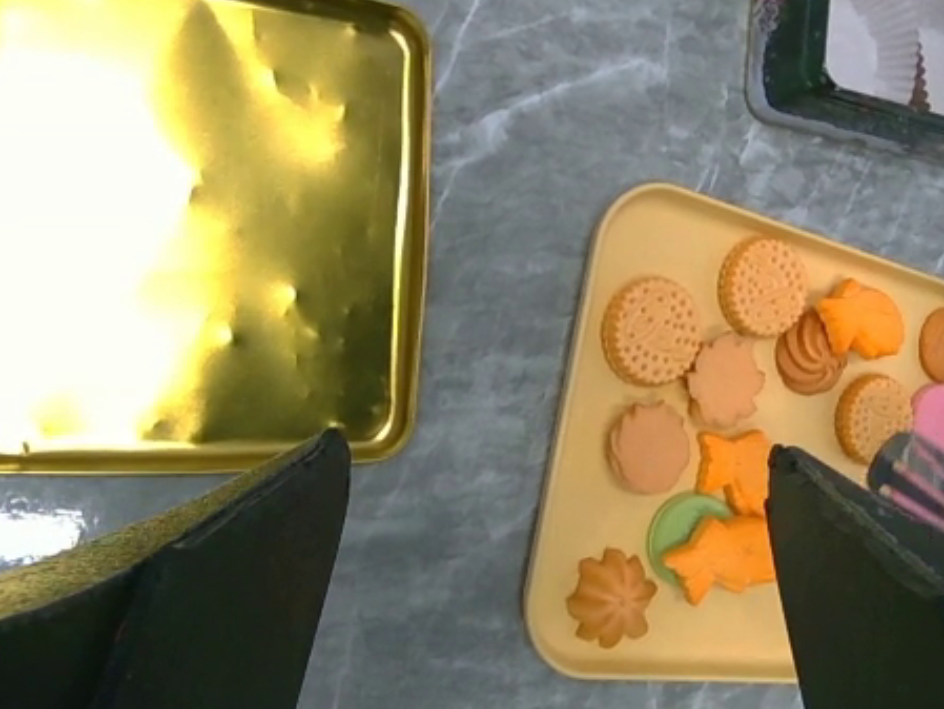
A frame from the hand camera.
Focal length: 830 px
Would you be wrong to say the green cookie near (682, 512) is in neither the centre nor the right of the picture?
Yes
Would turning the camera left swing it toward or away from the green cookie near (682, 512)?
Away from
